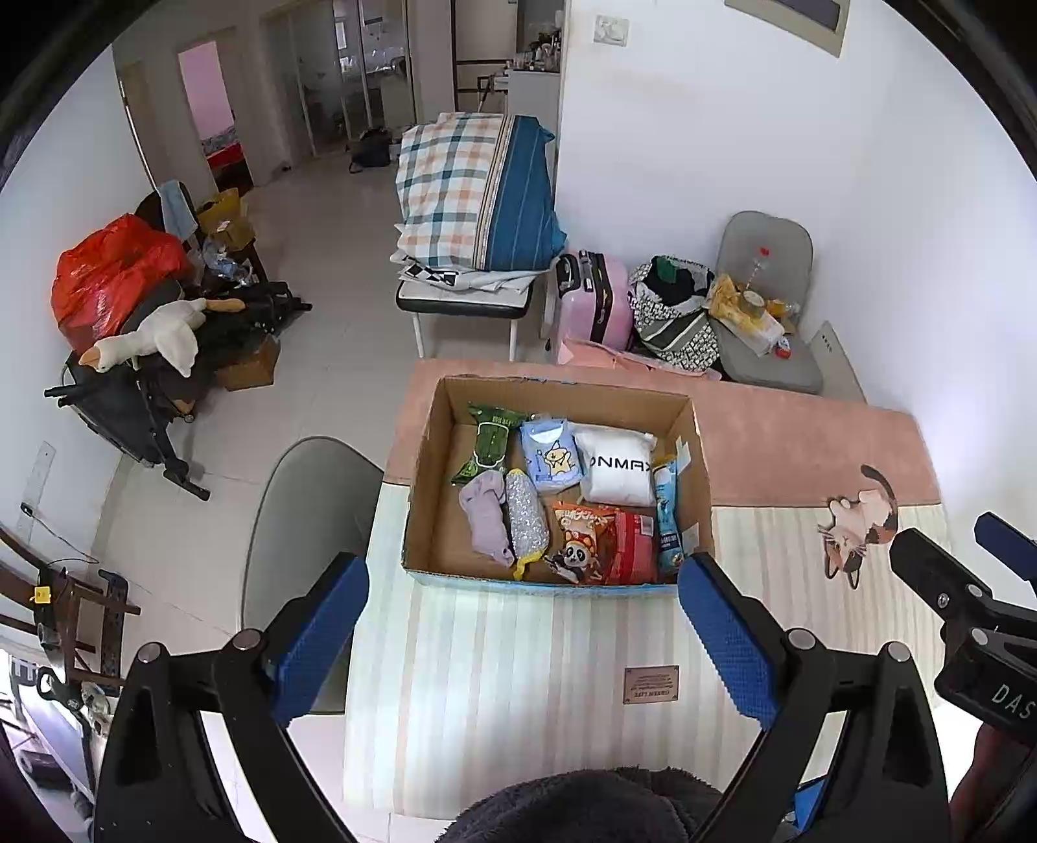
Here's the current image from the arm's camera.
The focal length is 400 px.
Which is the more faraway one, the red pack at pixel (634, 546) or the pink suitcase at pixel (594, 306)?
The pink suitcase
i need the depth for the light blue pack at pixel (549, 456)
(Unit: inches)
21.1 inches
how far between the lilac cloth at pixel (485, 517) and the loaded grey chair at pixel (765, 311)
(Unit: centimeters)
116.1 centimeters
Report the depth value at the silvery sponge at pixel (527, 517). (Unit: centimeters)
47.6 centimeters
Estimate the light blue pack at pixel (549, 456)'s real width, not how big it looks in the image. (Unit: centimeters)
7.2 centimeters
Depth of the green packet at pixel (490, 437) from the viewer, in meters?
0.515 meters
